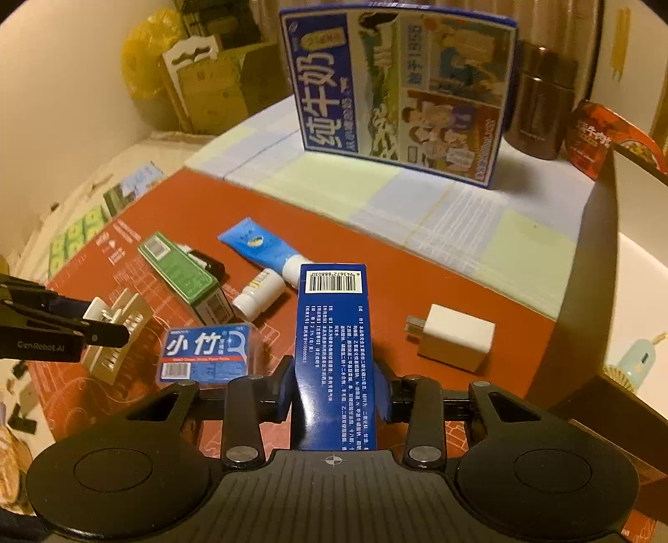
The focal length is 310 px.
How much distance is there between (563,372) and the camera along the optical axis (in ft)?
0.472

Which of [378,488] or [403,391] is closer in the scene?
[378,488]

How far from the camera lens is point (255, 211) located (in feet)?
1.219

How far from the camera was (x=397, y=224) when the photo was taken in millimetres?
331

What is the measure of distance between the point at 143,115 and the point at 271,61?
0.827 meters

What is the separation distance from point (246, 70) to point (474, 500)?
128.8cm

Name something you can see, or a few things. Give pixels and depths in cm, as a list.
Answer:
- pale checked cloth [418, 201]: 35.2 cm

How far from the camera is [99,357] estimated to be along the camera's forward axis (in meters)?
0.192

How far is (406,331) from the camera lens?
0.253 meters

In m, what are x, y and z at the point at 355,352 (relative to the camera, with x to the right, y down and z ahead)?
(0.010, 0.028, 0.134)

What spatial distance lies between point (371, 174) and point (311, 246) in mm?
145

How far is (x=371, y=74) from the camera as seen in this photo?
11.96 inches

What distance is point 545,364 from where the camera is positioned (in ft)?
0.644

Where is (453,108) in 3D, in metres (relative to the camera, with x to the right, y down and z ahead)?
(0.138, -0.205, 0.295)

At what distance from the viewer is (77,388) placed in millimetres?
235

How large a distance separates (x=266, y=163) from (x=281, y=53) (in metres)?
0.991

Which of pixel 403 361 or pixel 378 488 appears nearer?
pixel 378 488

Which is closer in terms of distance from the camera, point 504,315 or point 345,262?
point 504,315
